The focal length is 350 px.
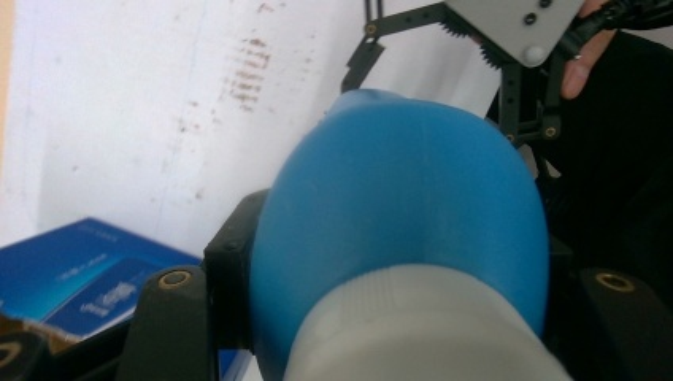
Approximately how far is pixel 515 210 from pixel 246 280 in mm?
59

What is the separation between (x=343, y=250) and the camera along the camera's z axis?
6.4 centimetres

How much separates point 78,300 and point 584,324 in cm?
36.0

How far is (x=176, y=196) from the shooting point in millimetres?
419

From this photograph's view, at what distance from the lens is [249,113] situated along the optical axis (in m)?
0.39

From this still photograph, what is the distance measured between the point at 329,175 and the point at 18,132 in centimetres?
49.8

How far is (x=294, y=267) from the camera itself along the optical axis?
0.07 meters

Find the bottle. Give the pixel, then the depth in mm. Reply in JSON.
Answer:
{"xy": [397, 197], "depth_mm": 65}

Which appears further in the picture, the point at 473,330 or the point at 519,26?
the point at 519,26

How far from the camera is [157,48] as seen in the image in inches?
14.60

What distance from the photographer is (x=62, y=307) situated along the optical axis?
28.2cm

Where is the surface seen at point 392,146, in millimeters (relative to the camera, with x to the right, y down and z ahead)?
(11, -9, 69)

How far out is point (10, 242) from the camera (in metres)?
0.43

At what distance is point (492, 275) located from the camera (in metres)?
0.06

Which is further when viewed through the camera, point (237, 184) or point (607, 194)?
point (607, 194)

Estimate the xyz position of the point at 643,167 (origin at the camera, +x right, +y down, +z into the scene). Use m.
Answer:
(0.412, -0.032, 0.459)

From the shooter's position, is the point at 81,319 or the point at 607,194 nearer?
the point at 81,319
